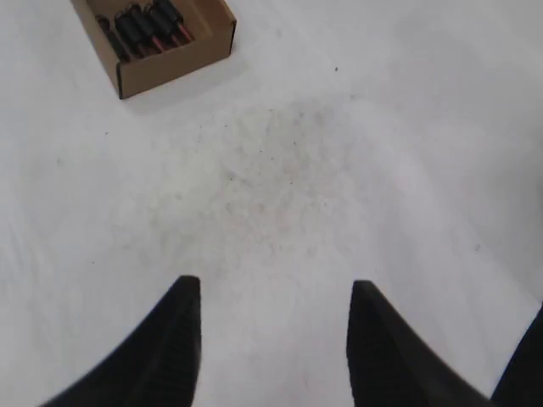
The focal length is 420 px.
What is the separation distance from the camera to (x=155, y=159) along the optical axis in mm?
399

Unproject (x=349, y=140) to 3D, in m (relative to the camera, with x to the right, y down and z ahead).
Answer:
(0.086, -0.050, 0.462)

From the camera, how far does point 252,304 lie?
13.42 inches

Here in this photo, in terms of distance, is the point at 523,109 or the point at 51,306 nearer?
the point at 51,306

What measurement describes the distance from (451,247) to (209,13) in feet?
1.146

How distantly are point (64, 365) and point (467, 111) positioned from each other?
1.618 ft

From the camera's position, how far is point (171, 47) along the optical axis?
0.456 metres

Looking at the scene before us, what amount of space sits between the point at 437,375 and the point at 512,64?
615 millimetres

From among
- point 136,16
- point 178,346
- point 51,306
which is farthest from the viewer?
point 136,16

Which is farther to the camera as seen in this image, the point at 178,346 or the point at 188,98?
the point at 188,98

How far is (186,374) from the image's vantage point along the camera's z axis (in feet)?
0.336

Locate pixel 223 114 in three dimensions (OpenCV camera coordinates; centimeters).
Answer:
(-5.2, -7.5, 44.6)

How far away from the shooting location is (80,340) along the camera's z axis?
30.3 cm

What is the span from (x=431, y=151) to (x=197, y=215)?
27.2cm

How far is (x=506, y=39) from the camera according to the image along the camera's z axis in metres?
0.606

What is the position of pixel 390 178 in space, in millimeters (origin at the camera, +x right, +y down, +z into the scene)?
(125, -7, 441)

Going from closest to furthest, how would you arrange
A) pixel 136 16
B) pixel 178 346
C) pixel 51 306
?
pixel 178 346
pixel 51 306
pixel 136 16

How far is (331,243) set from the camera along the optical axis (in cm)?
38.4

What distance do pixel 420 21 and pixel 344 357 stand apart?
0.478m

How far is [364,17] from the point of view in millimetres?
583

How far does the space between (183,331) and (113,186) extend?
1.006 feet

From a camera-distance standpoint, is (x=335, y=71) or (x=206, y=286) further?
(x=335, y=71)

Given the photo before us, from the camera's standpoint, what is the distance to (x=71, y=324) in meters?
0.308
